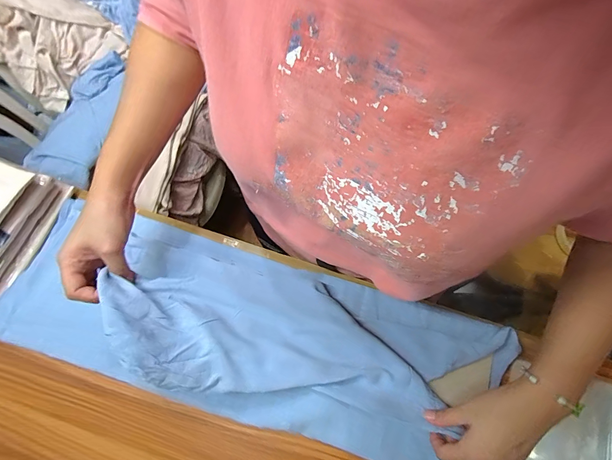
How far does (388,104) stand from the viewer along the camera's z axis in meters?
0.189

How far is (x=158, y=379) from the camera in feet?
1.090

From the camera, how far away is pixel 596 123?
141 mm

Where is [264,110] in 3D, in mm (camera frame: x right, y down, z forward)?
(-26, -78, 224)

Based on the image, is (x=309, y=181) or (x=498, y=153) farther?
(x=309, y=181)

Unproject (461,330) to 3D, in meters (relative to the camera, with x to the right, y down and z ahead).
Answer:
(0.210, 0.136, 0.424)

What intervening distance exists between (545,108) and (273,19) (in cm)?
14.4

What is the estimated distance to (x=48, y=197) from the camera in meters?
0.494

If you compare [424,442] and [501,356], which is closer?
[424,442]

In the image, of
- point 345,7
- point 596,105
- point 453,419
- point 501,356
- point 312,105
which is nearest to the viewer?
point 596,105

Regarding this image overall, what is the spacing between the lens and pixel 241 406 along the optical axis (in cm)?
39.4

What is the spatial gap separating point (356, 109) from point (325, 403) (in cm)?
34.2

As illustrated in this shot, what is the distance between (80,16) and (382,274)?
105.0 cm

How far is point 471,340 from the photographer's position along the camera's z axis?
16.93 inches

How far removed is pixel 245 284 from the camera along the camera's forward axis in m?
0.430

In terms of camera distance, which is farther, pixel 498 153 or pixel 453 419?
pixel 453 419

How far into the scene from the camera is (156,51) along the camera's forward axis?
1.214ft

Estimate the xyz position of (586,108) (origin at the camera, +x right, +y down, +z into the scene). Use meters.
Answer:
(0.120, -0.051, 0.140)

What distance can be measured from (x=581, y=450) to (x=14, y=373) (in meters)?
0.701

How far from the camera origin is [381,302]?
17.79 inches

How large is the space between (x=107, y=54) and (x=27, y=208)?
632 mm

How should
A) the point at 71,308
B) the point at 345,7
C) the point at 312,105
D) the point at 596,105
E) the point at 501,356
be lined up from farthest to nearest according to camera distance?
1. the point at 71,308
2. the point at 501,356
3. the point at 312,105
4. the point at 345,7
5. the point at 596,105

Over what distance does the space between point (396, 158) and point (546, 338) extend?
0.256 meters
